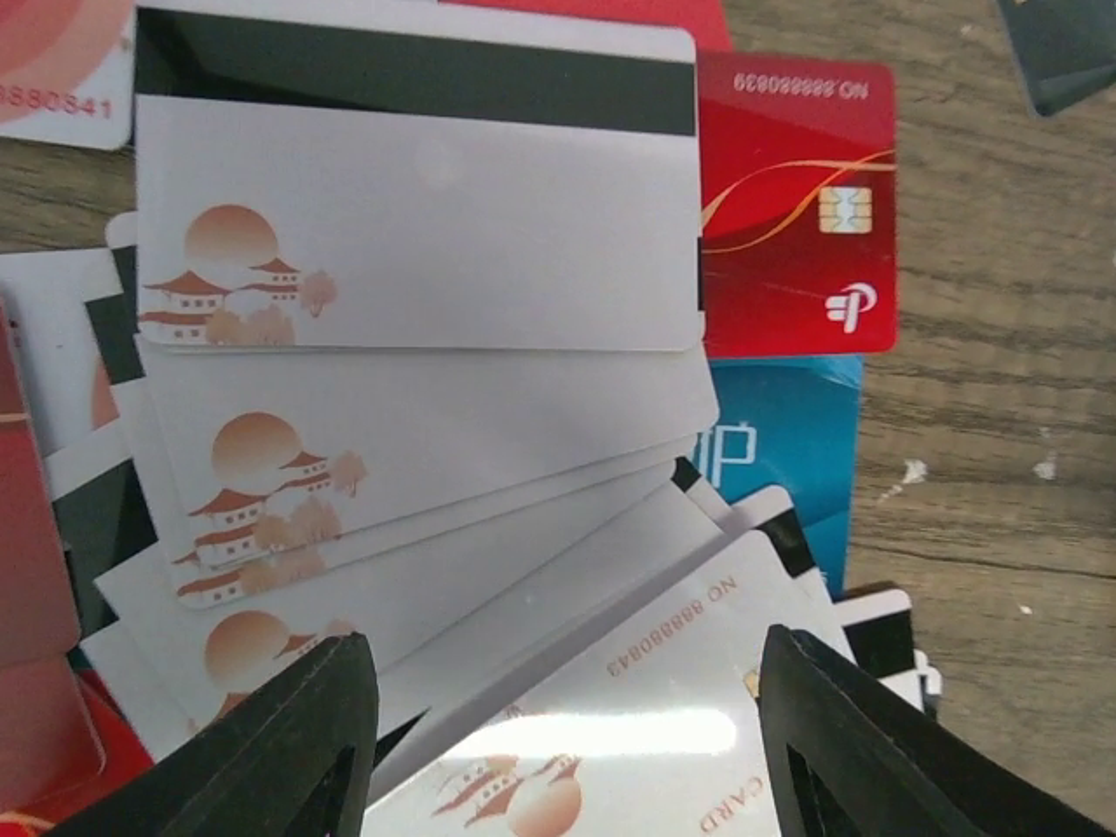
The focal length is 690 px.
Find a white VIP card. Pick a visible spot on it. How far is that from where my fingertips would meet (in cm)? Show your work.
Where the fingertips would meet: at (569, 673), depth ≈ 9.5 cm
White VIP card: at (462, 227), depth ≈ 10.8 cm
Ahead = object depth - fingertip depth = 10.8 - 9.5 = 1.3 cm
Right of the fingertips ≈ -1.7 cm
Down from the fingertips ≈ -6.6 cm
Total distance = √(ahead² + right² + down²) = √(1.3² + (-1.7)² + (-6.6)²) = 6.9 cm
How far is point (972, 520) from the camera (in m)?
0.140
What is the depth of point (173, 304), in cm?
10.0
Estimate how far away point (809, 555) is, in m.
0.130
